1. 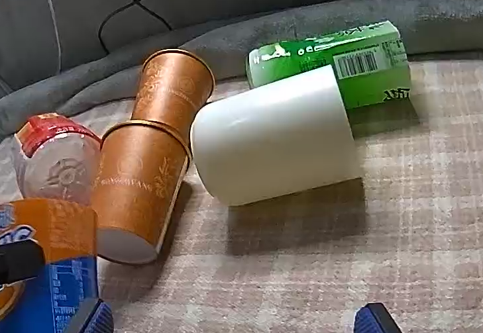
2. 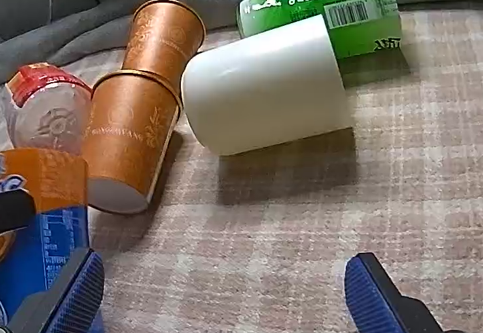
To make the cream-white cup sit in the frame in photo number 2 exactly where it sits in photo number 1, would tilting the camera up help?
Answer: yes
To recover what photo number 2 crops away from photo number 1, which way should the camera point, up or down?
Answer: up
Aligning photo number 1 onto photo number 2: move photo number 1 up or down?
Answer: up
